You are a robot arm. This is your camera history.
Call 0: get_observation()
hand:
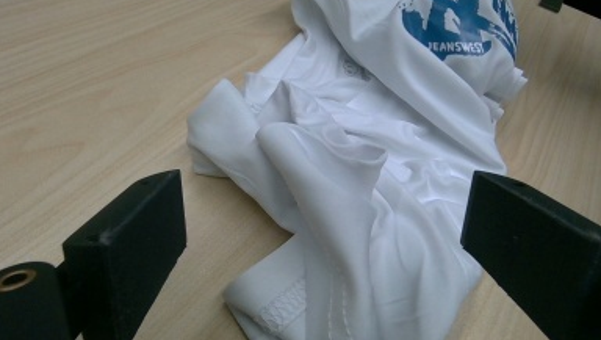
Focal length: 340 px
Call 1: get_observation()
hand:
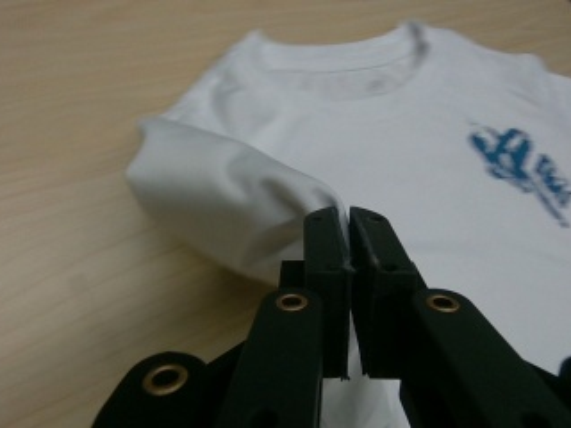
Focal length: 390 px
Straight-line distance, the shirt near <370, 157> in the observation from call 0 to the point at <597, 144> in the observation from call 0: 205 millimeters.
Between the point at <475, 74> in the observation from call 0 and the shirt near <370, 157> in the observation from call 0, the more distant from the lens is the point at <475, 74> in the observation from call 0.
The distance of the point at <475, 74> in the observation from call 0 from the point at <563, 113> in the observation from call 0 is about 111 millimeters.
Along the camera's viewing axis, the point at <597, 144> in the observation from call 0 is 222 millimeters out.
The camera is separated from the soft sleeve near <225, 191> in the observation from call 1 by 113 millimeters.
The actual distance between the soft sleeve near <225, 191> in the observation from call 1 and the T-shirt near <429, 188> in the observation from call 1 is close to 140 millimeters.
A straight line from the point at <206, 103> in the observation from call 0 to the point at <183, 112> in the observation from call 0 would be 40 millimeters long.
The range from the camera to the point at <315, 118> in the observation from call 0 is 128 millimeters.
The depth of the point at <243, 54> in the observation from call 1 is 221 millimeters.
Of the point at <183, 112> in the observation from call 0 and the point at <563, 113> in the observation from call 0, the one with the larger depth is the point at <563, 113> in the observation from call 0.
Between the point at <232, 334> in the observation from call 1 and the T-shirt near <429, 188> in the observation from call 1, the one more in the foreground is the point at <232, 334> in the observation from call 1.
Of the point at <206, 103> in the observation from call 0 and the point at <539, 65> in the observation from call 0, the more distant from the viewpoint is the point at <539, 65> in the observation from call 0.
